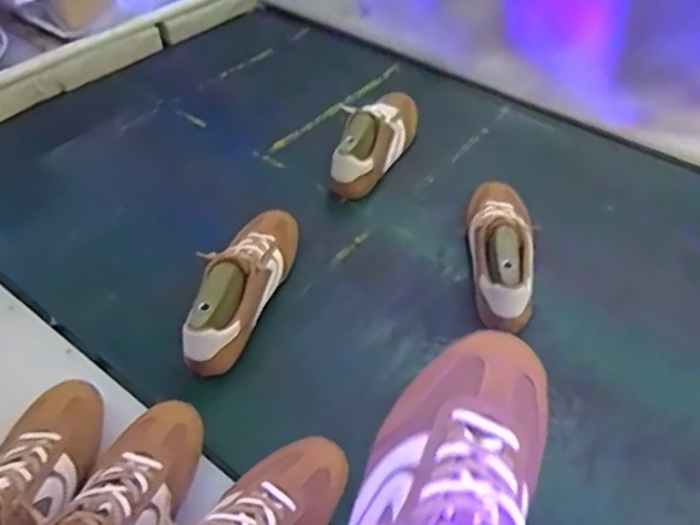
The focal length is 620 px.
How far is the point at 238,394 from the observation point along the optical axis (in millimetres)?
781

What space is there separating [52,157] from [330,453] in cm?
78.4

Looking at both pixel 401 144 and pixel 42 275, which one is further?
pixel 401 144

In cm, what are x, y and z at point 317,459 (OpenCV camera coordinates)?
(-3.0, 18.5, 59.2)

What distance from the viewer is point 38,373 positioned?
29.82 inches

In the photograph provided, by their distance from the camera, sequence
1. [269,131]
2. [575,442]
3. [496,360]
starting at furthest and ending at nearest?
[269,131], [575,442], [496,360]

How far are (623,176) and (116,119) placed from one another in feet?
2.999

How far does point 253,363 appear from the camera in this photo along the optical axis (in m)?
0.806

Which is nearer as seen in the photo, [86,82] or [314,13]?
[86,82]

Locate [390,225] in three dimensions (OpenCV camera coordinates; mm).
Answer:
(64, -58, 973)

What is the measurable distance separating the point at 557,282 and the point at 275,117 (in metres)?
0.685

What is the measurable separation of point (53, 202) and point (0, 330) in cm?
28.0

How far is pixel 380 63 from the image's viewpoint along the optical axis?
138.9cm

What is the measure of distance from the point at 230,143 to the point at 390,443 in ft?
3.063

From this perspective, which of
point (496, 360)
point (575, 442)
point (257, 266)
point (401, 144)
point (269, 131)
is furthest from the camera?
point (269, 131)

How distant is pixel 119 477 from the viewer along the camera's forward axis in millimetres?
578

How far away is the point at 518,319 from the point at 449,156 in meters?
0.412

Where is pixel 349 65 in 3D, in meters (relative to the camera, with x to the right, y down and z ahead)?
(0.000, -0.432, 1.377)

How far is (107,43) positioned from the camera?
1298mm

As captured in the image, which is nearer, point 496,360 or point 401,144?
point 496,360

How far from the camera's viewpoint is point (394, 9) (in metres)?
1.443

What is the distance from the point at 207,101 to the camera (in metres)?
1.268

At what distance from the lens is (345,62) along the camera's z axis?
1384 millimetres
